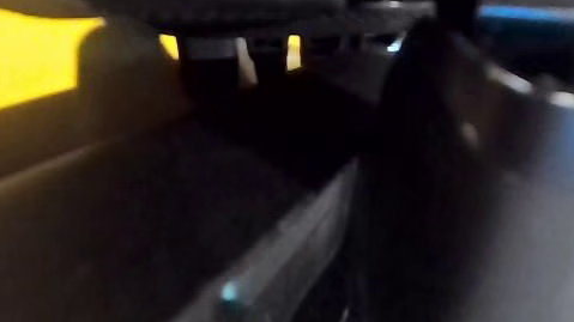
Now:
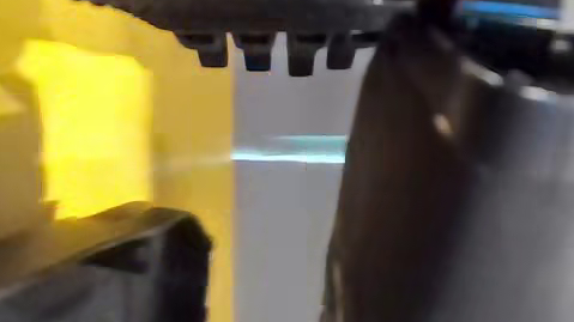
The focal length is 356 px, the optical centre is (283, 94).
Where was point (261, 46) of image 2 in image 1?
on the gripper
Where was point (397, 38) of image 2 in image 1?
on the gripper
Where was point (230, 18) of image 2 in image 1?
on the gripper
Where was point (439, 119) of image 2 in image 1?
on the gripper
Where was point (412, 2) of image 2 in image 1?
on the gripper
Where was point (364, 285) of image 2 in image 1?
on the gripper
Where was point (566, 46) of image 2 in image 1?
on the gripper
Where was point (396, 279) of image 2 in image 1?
on the gripper
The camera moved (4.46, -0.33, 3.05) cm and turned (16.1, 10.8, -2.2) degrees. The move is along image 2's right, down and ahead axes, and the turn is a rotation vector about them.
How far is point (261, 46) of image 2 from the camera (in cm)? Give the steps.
In image 1: it moves with the camera, so can't triangulate
Estimated depth ≈ 11.1 cm
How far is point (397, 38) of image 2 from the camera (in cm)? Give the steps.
In image 1: it moves with the camera, so can't triangulate
Estimated depth ≈ 6.6 cm
